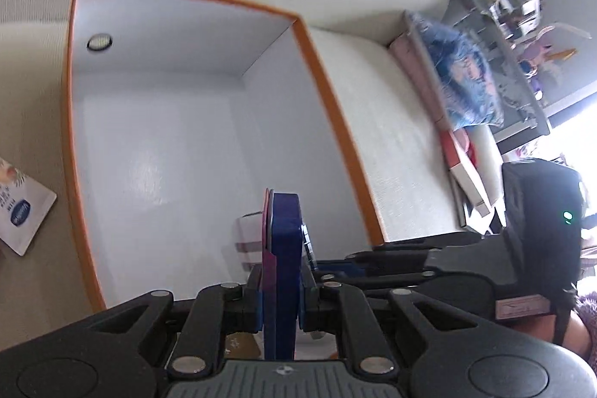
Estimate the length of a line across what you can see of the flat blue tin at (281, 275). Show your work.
Actual size ≈ 1.4 cm
Endpoints: (262, 275), (301, 276)
Size in pixels = sqrt((301 - 262)^2 + (276 - 275)^2) = 39 px
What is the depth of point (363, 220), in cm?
25.3
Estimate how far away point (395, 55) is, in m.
0.814
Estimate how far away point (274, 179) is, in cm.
32.5
